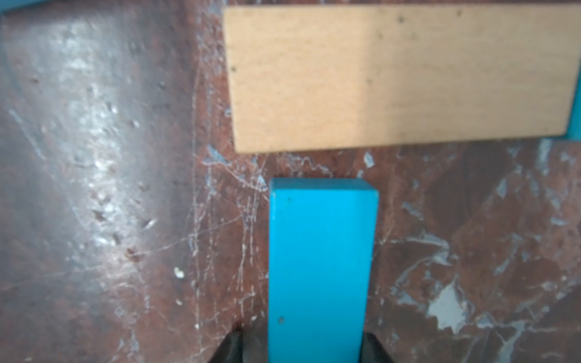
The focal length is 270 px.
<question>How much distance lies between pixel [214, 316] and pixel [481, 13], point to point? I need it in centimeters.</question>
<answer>about 11.1cm</answer>
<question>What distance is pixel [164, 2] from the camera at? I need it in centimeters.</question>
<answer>about 6.9cm</answer>
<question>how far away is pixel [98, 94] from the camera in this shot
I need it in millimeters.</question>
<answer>about 73mm</answer>
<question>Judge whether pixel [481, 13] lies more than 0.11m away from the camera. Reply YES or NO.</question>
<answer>NO</answer>
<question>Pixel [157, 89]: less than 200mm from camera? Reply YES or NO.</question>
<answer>YES</answer>
